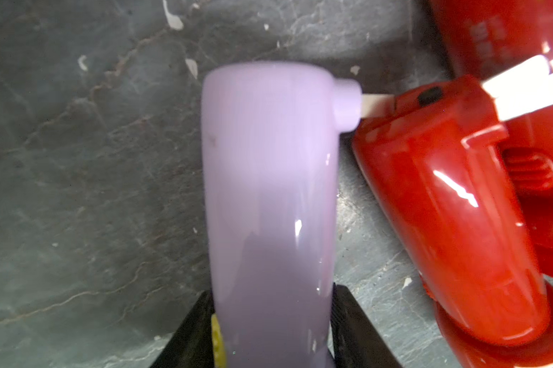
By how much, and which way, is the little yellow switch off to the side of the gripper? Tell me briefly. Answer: Looks like 1.7 centimetres to the left.
